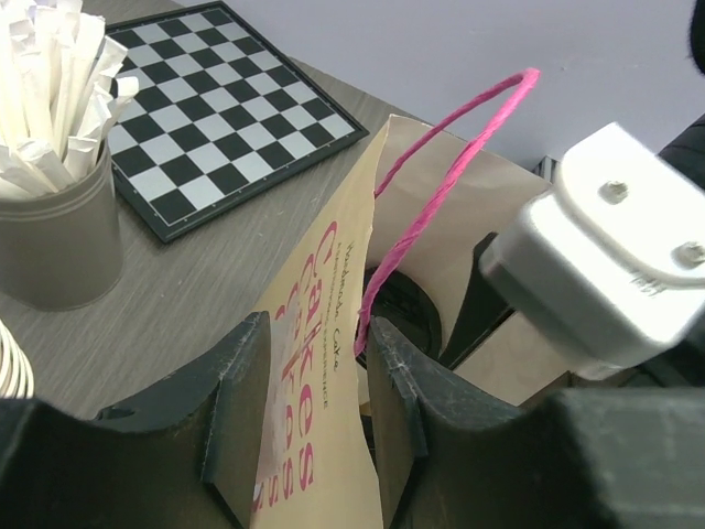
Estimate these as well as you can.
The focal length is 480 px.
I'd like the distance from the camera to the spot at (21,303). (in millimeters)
399 mm.
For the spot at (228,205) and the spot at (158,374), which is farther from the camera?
It's the spot at (228,205).
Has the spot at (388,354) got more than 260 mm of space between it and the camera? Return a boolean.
false
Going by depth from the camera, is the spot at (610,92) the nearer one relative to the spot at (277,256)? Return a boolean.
false
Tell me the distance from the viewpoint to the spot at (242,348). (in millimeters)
It's 109 mm away.
